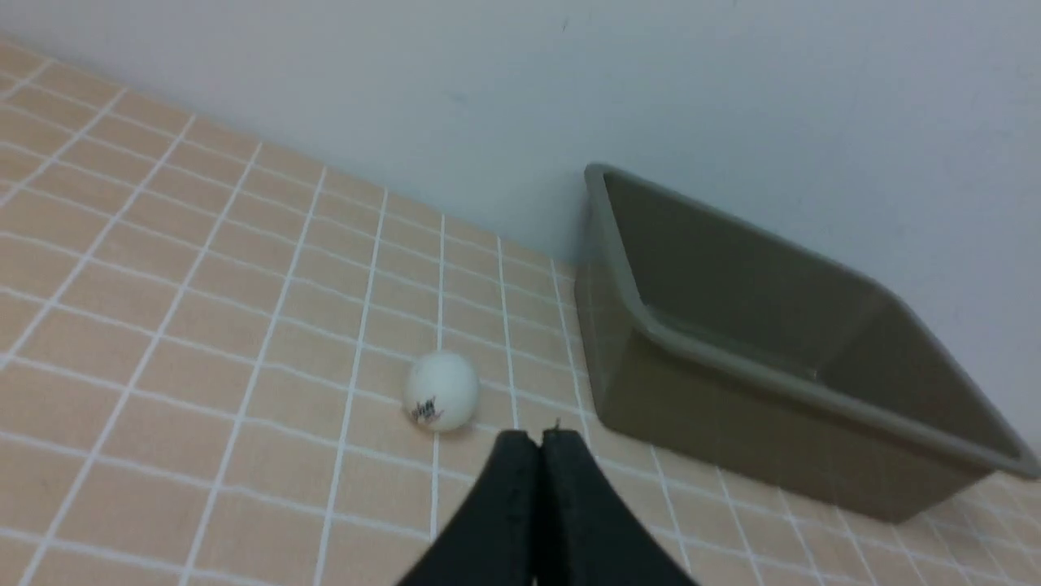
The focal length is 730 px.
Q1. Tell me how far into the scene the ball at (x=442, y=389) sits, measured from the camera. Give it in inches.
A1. Close to 14.5 in.

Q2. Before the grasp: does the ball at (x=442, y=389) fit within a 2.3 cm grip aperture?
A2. no

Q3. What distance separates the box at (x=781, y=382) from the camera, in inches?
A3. That's 15.8 in.

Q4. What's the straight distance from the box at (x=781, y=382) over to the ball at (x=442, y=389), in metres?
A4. Roughly 0.184 m.

